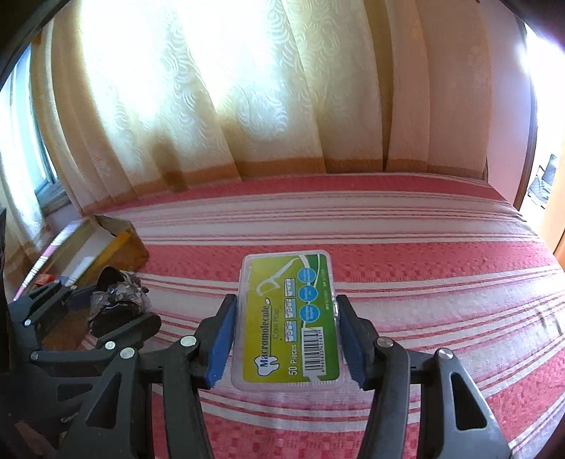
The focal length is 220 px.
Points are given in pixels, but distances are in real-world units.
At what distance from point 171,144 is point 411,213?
0.42 m

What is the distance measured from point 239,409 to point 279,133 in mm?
347

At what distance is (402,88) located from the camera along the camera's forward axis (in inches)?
8.94

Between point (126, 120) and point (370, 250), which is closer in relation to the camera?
point (370, 250)

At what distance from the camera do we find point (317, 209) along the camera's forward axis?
27.7cm

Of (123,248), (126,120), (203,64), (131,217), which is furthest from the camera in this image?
(131,217)

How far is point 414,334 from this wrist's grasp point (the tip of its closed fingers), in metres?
0.10

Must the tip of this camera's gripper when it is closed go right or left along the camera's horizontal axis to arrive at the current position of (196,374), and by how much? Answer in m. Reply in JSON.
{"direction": "left", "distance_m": 0.032}

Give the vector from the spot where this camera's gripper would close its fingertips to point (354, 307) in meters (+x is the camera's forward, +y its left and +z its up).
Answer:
(0.031, -0.054, -0.014)

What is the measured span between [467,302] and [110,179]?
0.65 metres

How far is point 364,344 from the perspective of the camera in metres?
0.07

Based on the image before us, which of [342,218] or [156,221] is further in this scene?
[156,221]

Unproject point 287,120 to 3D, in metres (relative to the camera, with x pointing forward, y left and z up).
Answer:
(0.294, -0.003, 0.186)

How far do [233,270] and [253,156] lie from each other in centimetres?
22.6

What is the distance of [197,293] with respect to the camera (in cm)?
19.1

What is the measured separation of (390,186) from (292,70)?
229 mm

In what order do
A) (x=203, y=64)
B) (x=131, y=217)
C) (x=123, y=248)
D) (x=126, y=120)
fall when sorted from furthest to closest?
(x=131, y=217) > (x=126, y=120) > (x=203, y=64) > (x=123, y=248)

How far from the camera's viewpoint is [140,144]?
0.32 m

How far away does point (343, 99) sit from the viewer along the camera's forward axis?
0.885 feet

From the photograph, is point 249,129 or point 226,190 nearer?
point 249,129

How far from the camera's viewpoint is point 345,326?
0.296 feet

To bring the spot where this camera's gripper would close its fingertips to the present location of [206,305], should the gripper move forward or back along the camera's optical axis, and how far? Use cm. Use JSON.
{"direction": "forward", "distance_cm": 5.0}

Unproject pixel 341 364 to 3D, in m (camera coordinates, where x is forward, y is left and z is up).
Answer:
(0.082, -0.025, -0.053)

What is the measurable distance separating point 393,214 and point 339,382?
225 millimetres

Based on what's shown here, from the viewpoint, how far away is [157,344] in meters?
0.15

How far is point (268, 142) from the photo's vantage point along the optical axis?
32.6cm

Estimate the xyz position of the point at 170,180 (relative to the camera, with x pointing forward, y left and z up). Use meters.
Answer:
(0.397, 0.241, 0.132)
